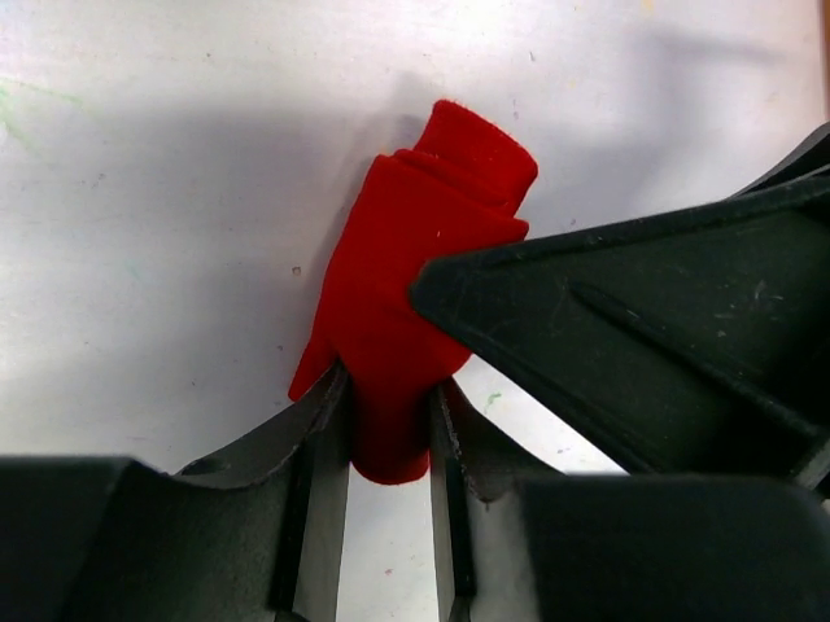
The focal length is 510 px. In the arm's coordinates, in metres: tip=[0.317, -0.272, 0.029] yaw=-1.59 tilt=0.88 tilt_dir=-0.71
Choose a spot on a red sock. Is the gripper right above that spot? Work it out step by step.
Red sock: pixel (445, 197)
Spot straight below the gripper: (358, 357)
Error right in the image ≈ -0.001 m
Error up in the image ≈ 0.051 m
Image right, in the arm's axes = (cos(yaw), sin(yaw)) = (cos(-1.59), sin(-1.59)) = (-0.019, -1.000)
Image up, in the arm's axes = (-sin(yaw), cos(yaw)) = (1.000, -0.019)
Move = error right × image right + error up × image up = -0.001 × (-0.019, -1.000) + 0.051 × (1.000, -0.019) = (0.051, 0.000) m
New position = tip + move = (0.317, -0.272) + (0.051, 0.000) = (0.368, -0.272) m
Distance to move = √(0.051² + 0.000²) = 0.051 m
Lined up (within 0.02 m)? 0.051 ≥ 0.02, so no
